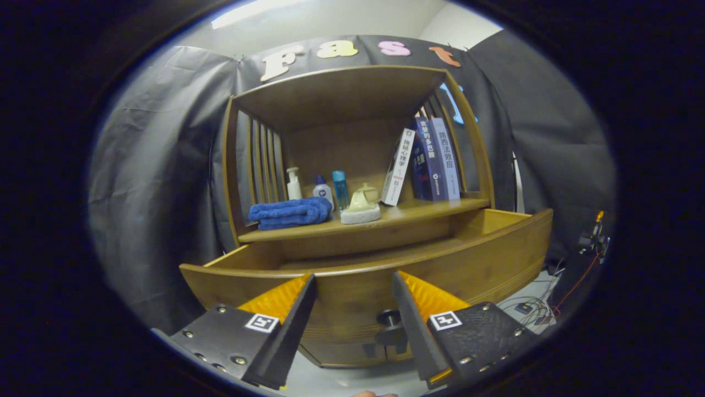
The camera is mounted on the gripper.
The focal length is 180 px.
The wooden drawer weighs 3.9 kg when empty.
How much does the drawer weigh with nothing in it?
3.9 kg
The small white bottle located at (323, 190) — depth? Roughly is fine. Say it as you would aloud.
fifty-eight centimetres
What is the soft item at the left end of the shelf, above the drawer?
It is a folded blue towel.
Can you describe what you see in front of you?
I see a wooden shelf unit with an open drawer, holding a blue towel, some bottles and several books, with dark sheeting behind it and my two gripper fingers in front.
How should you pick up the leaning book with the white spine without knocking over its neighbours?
Grip it by the spine and lift slowly.
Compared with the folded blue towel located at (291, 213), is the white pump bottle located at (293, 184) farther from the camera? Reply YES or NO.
YES
